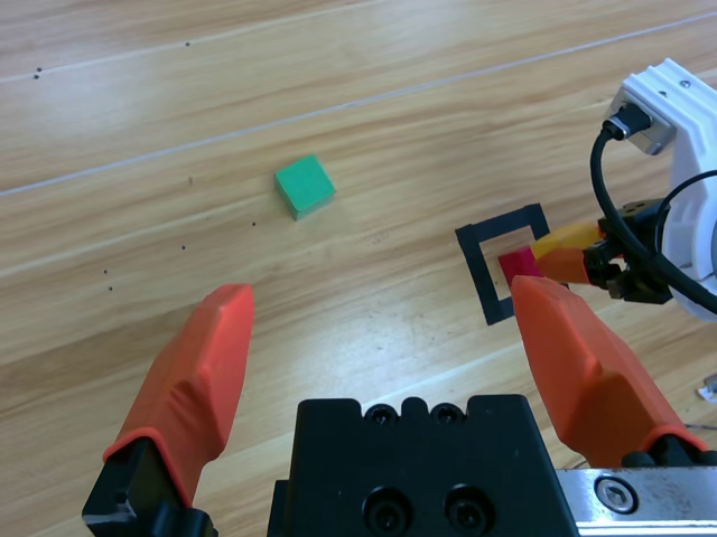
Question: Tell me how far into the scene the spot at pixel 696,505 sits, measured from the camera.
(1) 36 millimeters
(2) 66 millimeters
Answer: 2

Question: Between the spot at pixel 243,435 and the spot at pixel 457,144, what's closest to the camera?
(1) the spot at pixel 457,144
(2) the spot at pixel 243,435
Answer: 2

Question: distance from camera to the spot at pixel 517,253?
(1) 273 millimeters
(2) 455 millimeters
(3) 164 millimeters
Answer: 2

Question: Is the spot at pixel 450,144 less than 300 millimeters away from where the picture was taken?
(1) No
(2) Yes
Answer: 1

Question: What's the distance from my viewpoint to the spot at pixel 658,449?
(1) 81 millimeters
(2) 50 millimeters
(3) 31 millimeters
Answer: 1

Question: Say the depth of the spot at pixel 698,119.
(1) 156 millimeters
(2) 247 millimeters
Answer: 2

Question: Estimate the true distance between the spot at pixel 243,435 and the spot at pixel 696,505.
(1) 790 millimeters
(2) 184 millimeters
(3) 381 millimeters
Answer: 3

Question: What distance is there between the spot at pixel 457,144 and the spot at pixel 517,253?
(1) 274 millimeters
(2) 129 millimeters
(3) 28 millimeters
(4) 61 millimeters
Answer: 2

